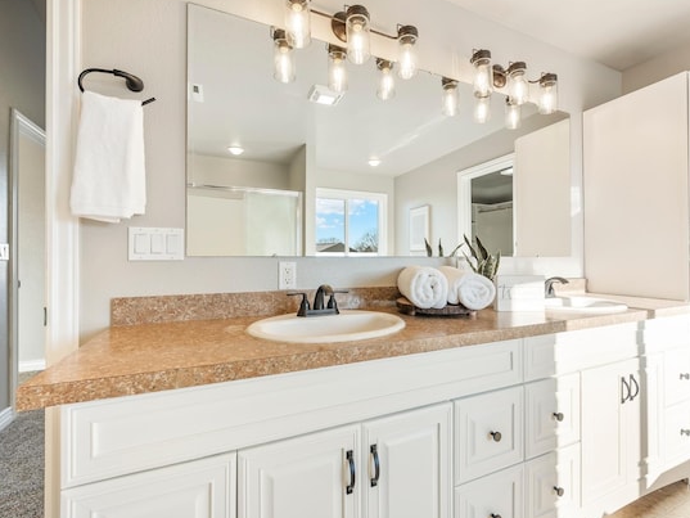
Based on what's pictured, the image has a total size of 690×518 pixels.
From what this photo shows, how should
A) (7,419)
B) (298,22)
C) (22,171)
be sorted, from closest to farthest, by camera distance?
1. (298,22)
2. (7,419)
3. (22,171)

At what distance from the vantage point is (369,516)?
0.95m

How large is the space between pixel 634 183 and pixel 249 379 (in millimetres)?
2266

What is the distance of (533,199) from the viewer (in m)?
2.03

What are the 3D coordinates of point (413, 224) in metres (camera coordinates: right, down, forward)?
(0.34, -0.17, 1.72)

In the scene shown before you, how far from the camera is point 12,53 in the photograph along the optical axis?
7.85 ft

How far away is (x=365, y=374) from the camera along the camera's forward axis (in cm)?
95

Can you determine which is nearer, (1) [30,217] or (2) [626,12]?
(2) [626,12]

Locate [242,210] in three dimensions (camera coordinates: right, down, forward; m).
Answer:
(-0.40, -0.19, 1.43)

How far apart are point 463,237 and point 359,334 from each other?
1074 mm

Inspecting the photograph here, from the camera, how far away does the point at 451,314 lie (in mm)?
1381

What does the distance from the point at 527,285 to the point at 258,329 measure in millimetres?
1122

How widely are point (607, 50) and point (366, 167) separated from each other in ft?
6.12

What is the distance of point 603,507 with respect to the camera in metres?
1.37

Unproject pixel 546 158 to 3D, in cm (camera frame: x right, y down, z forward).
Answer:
(124, -62, 207)

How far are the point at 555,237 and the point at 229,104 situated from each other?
6.36 ft

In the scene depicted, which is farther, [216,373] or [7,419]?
[7,419]

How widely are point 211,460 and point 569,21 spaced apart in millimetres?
2573

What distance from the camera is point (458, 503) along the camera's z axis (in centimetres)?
107

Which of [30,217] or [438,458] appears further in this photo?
[30,217]

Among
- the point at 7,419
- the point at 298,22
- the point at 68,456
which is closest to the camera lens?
the point at 68,456

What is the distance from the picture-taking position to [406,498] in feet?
3.27

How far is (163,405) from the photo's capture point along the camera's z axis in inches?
30.6
